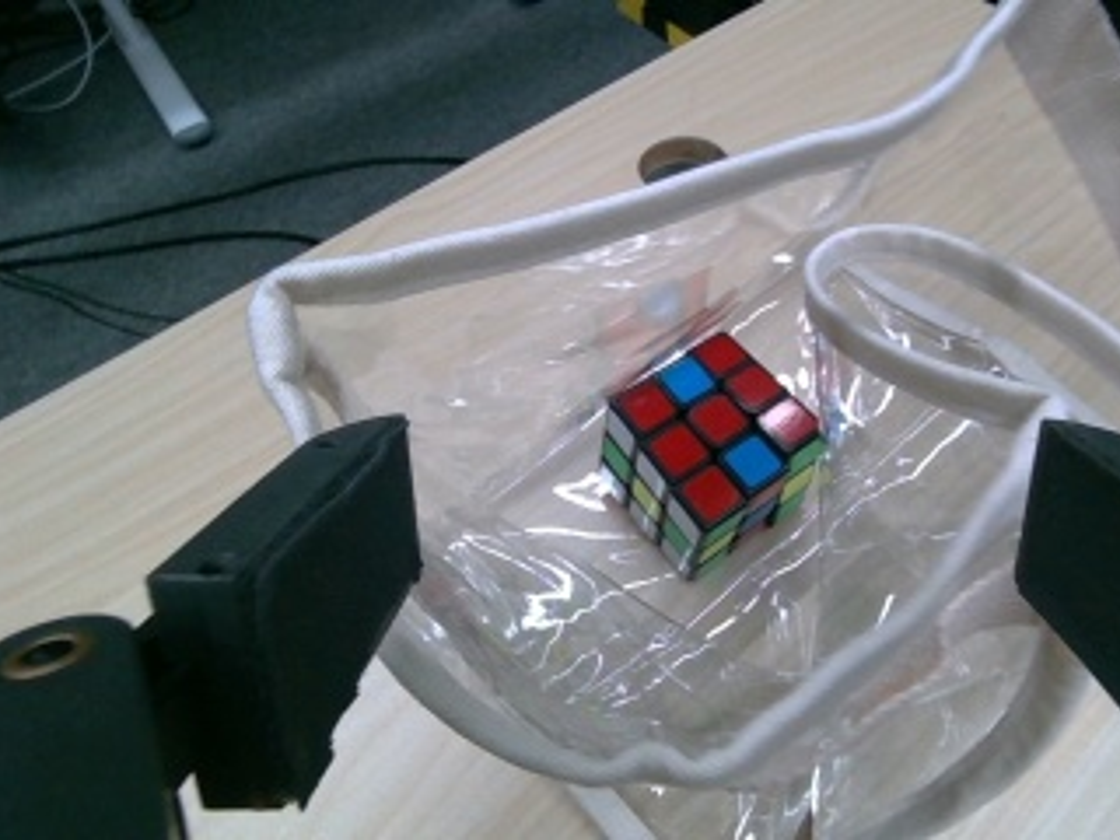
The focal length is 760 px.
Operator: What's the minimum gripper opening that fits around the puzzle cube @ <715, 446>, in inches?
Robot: About 2.9 inches
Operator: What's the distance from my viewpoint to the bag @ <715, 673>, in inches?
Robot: About 10.5 inches
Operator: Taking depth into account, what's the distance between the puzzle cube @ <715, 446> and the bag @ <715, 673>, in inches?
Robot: About 3.2 inches
